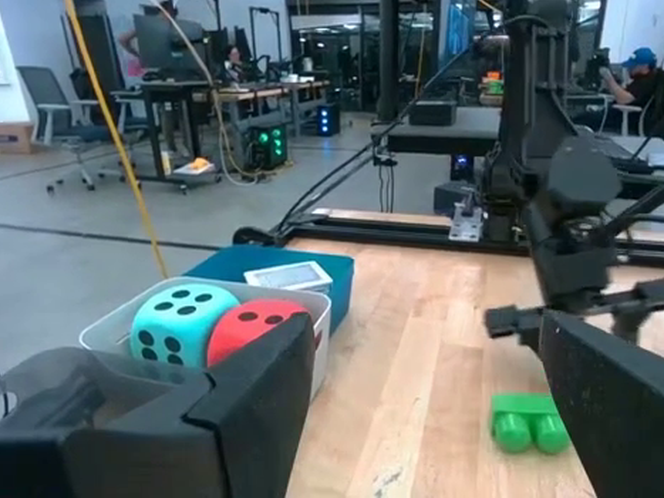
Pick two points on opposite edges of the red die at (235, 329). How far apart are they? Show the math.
Actual span: about 8.2 cm
Edges: (208, 345), (287, 301)
Apparent span = sqrt((287 - 208)^2 + (345 - 301)^2) = 90 px
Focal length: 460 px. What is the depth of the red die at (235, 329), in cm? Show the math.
Depth = focal length * actual span / apparent span = 460 * 8.2 / 90 = 41.9 cm
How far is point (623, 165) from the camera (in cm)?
102.5
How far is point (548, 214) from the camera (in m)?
0.449
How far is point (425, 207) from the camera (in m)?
3.535
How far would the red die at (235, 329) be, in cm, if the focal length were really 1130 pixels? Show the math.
Depth = focal length * actual span / apparent span = 1130 * 8.2 / 90 = 103.0 cm
